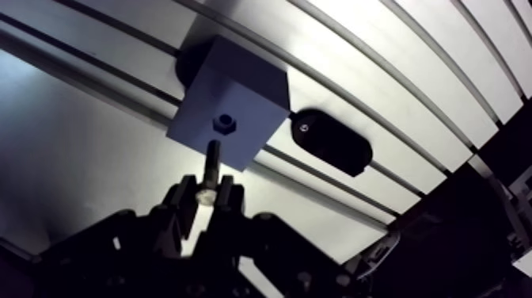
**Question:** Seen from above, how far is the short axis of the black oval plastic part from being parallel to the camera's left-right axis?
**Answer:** 71°.

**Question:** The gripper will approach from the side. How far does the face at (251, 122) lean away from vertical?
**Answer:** 88°.

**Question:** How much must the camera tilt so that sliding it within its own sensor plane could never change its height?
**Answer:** 36°.

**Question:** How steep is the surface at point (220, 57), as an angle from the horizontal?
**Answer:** 87°.

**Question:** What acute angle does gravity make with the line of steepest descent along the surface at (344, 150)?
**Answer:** 29°.

